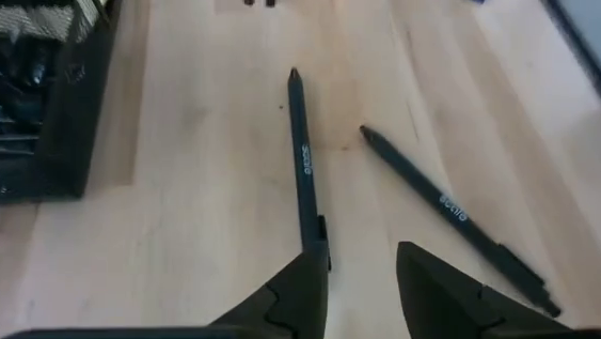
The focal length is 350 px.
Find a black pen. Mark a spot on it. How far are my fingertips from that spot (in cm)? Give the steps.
Where the fingertips would meet: at (365, 256), depth ≈ 11.0 cm
Black pen: at (525, 279), depth ≈ 17.9 cm
Ahead = object depth - fingertip depth = 17.9 - 11.0 = 6.9 cm
Right of the fingertips ≈ 9.0 cm
Down from the fingertips ≈ 2.4 cm
Straight-line distance = sqrt(ahead^2 + right^2 + down^2) = sqrt(6.9^2 + 9.0^2 + 2.4^2) = 11.6 cm
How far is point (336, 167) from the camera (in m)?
0.203
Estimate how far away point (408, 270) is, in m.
0.093
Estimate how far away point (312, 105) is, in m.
0.221
